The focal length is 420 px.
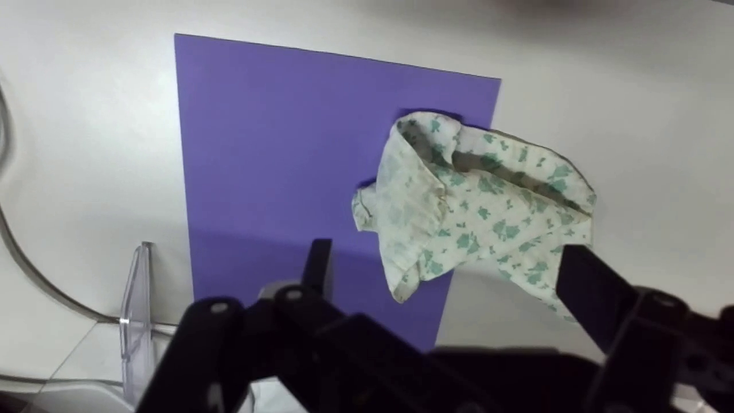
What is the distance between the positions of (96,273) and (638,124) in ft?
1.711

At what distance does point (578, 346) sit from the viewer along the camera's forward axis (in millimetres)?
481

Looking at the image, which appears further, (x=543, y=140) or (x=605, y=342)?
(x=543, y=140)

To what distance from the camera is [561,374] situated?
0.090 m

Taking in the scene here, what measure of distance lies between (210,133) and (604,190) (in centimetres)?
35.7

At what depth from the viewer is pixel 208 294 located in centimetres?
42.9

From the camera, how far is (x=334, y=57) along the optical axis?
1.083ft

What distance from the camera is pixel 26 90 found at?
33.3 centimetres

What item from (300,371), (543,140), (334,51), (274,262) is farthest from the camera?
(274,262)

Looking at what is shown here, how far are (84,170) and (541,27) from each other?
396mm

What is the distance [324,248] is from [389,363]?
0.232 ft

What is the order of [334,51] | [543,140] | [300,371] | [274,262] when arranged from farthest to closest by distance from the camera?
[274,262] → [543,140] → [334,51] → [300,371]

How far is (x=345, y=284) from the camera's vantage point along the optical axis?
0.430 m

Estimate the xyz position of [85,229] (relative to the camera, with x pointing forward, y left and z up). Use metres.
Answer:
(0.392, 0.264, -0.020)

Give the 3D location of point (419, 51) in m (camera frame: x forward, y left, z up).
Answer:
(0.331, -0.040, 0.123)

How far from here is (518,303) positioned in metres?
0.449

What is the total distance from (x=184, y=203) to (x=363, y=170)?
0.166 metres

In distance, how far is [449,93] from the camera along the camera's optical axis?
345 mm

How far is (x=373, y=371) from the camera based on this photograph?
0.081 meters

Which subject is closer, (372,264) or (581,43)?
(581,43)

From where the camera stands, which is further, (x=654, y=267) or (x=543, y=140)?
(x=654, y=267)

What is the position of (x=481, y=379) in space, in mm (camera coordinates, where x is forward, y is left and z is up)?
(87, -23, -35)

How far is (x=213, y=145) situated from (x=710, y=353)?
13.60 inches
